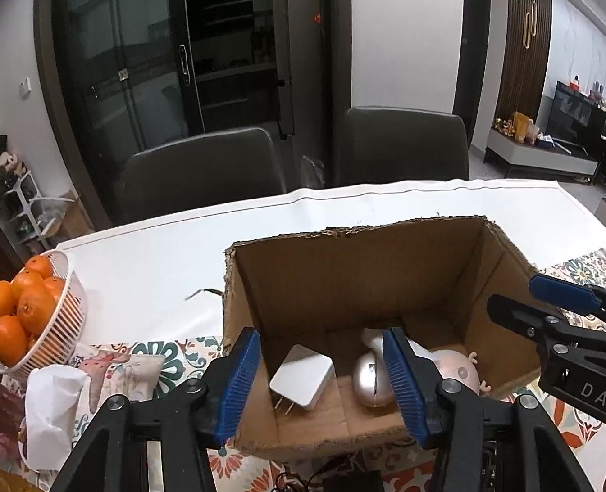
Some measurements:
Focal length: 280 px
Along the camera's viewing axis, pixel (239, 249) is 20.5 cm out.
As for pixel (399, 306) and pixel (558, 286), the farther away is pixel (399, 306).
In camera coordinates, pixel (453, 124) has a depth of 64.8 cm.
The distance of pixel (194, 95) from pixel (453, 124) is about 112.3 cm.
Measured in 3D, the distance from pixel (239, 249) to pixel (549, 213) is 68.8 cm.
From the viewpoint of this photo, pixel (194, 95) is 112.1 cm away.
